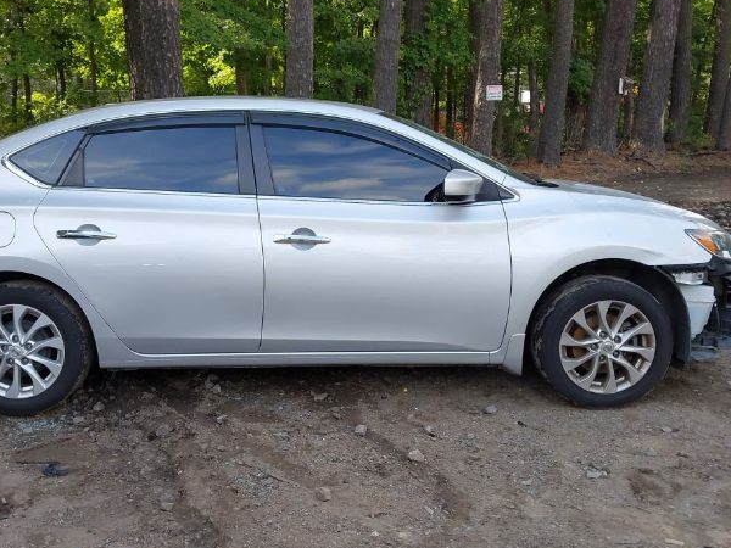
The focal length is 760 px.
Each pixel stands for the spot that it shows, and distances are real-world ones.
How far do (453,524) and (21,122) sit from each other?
732 inches

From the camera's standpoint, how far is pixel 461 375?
5012 millimetres

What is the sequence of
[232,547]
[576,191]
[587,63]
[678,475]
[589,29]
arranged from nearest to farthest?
1. [232,547]
2. [678,475]
3. [576,191]
4. [587,63]
5. [589,29]

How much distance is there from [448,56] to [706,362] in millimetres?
13444

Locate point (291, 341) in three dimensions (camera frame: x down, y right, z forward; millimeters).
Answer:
(387, -424, 4327)

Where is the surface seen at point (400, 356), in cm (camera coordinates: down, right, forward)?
(48, 20, 443)

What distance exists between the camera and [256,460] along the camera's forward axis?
387cm

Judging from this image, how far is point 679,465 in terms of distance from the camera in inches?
156

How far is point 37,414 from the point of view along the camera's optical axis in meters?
4.26

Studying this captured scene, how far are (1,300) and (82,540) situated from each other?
1617 mm

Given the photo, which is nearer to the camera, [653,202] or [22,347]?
[22,347]

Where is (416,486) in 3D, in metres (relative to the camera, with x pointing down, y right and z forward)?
(1.01, 0.24, 3.68)

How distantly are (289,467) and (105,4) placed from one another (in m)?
14.4

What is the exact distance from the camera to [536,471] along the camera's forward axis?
12.7ft

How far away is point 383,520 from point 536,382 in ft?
6.18

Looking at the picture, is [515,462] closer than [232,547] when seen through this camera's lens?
No

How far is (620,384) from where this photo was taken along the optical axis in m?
4.57

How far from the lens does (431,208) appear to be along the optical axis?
438cm

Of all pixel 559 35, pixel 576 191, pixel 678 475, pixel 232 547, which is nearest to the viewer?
pixel 232 547

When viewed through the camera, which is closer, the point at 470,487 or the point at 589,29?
the point at 470,487

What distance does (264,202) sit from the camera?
14.0 feet

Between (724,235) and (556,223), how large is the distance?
45.8 inches

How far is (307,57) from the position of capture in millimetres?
11723
